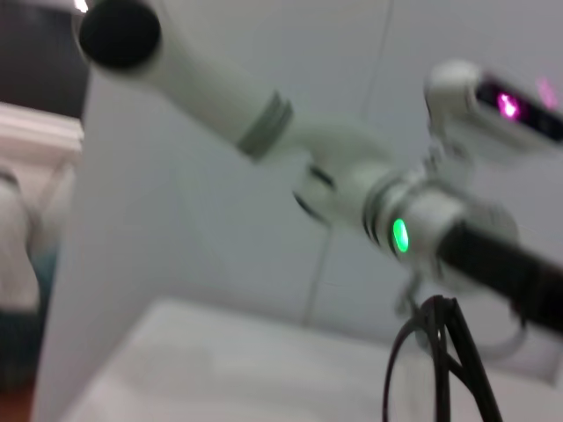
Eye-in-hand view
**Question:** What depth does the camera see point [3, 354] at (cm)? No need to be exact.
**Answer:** Roughly 155 centimetres from the viewpoint.

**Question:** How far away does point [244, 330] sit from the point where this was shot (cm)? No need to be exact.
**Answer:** Approximately 68 centimetres.

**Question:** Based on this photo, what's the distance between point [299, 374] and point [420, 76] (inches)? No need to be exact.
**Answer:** About 16 inches, straight-line.

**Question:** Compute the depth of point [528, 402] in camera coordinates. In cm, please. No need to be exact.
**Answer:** Estimated at 65 centimetres.

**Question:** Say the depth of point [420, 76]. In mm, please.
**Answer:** It's 685 millimetres away.

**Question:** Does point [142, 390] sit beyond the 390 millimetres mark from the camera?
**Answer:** Yes.

